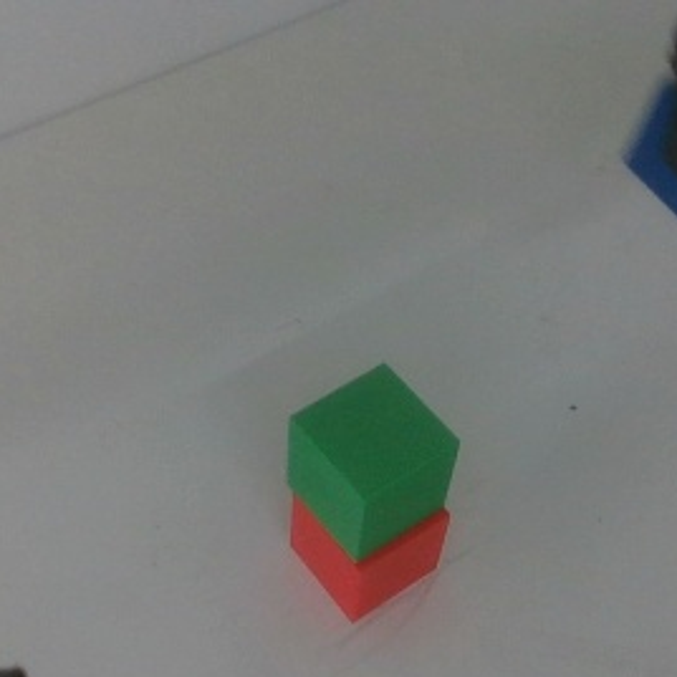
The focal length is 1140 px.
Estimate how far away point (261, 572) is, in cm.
54.2
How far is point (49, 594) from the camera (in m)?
0.530
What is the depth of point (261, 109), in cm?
73.0
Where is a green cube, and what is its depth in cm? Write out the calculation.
Position in the image: (372, 443)
Edges: (329, 395), (414, 523)
Span in pixels = √((414 − 329)² + (523 − 395)²) = 154 px
Physical span ≈ 6.6 cm
Distance = focal length × physical span / span in pixels = 1140 × 6.6 / 154 = 48.9 cm
